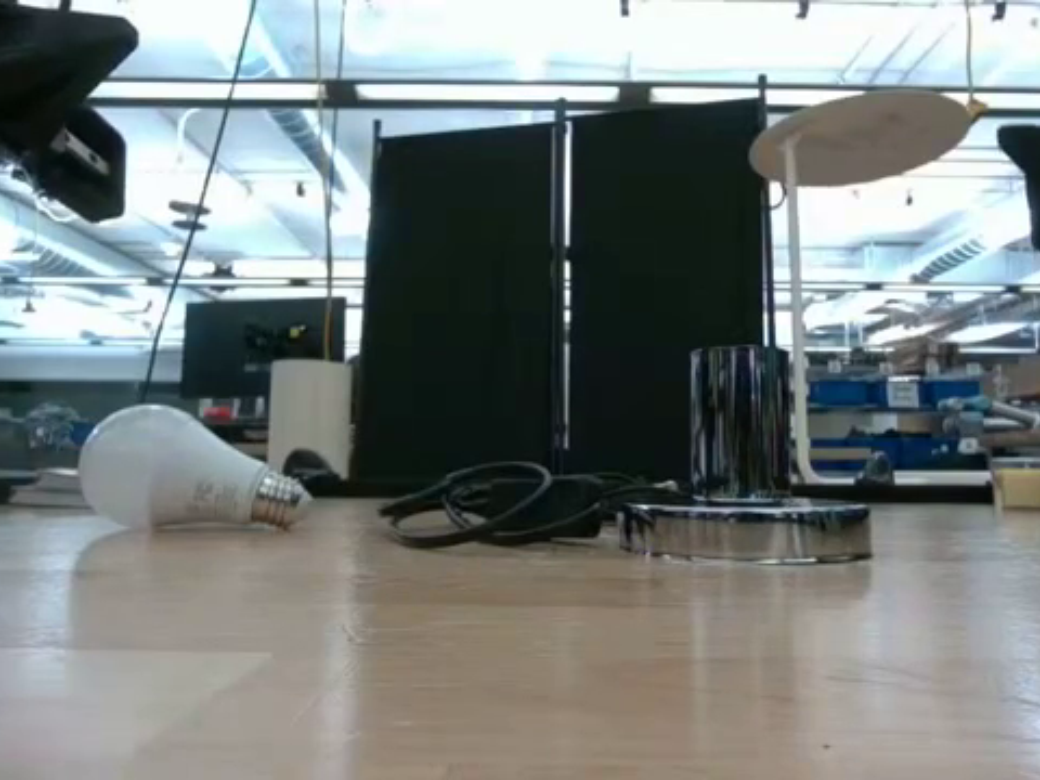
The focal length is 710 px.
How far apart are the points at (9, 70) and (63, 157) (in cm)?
8.7
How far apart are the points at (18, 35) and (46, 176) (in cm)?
8.6
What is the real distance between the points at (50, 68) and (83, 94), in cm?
1.9
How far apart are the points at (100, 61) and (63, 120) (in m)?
0.039
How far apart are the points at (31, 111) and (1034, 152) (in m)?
0.491
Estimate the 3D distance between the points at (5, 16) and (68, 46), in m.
0.034
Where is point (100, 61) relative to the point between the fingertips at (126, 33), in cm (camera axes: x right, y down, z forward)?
-1.2, 1.4, 0.0
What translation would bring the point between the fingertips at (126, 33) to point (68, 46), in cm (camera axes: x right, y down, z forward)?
-2.0, 1.2, -1.2
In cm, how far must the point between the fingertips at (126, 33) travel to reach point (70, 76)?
3.5
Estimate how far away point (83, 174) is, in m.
0.418
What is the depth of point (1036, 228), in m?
0.407
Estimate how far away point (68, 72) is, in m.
0.342
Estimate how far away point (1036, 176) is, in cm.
35.5
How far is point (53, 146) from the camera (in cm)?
36.4
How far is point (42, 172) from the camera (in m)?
0.393
